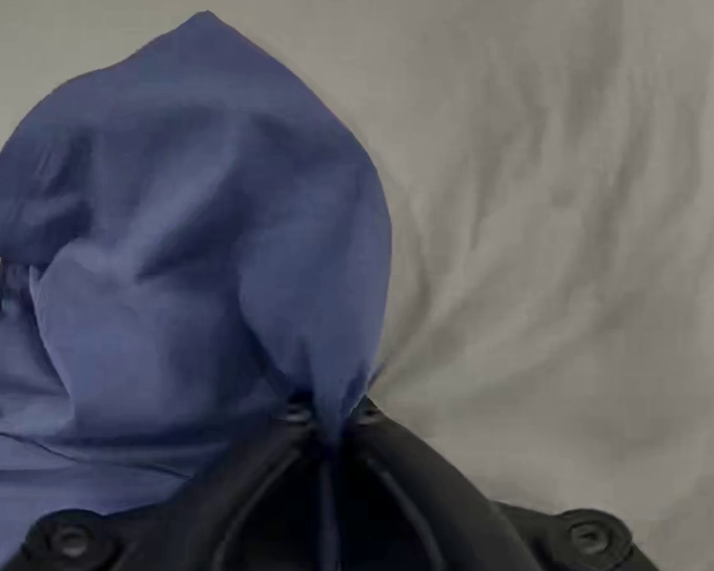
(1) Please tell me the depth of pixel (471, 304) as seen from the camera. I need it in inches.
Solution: 4.8 in
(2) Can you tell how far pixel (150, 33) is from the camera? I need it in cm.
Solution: 13.3 cm
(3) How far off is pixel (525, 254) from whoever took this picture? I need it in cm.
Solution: 12.5 cm
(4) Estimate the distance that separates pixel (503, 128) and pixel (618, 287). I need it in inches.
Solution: 3.2 in
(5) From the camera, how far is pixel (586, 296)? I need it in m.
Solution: 0.124 m
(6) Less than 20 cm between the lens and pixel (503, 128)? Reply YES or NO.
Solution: YES
